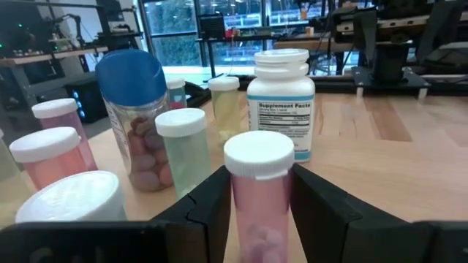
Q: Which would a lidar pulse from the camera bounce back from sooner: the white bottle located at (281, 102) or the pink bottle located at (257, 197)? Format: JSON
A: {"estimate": "the pink bottle"}
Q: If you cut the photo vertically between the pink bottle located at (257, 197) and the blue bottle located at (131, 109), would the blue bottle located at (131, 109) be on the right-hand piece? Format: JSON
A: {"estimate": "no"}
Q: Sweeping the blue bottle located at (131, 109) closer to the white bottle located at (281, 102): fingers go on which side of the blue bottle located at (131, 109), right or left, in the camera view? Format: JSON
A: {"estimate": "left"}
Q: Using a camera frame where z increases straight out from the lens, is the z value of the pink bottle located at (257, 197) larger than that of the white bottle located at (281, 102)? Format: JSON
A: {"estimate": "no"}
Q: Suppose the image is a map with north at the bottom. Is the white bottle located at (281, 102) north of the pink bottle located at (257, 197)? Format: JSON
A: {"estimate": "no"}
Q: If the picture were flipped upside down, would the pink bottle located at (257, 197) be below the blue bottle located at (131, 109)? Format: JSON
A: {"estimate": "no"}
